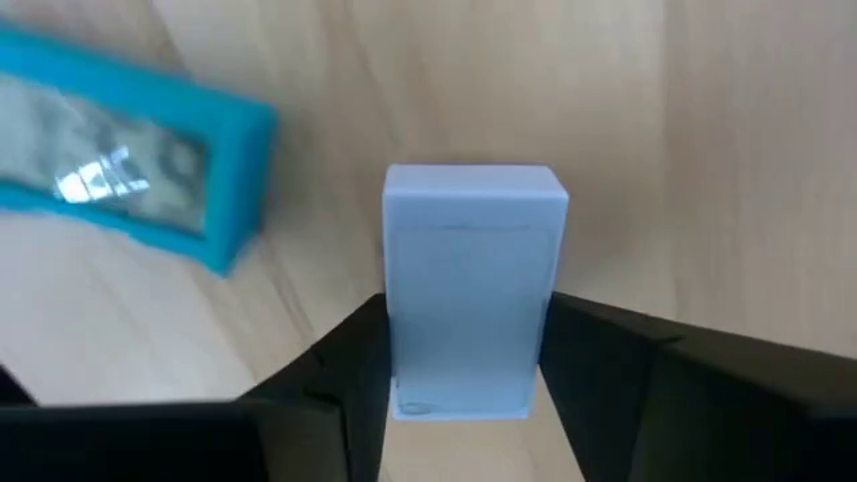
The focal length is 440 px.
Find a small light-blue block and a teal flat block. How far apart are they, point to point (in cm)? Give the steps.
Small light-blue block: pixel (472, 287), depth: about 8.8 cm
Teal flat block: pixel (127, 149), depth: about 8.3 cm
Gap in the image plane: about 7.2 cm
Depth gap = 8.8 - 8.3 = 0.5 cm
Distance = sqrt(gap in the image plane^2 + depth gap^2) = sqrt(7.2^2 + 0.5^2) = 7.2 cm
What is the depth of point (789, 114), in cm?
9.1
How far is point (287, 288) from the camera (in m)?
0.111
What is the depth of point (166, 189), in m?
0.087
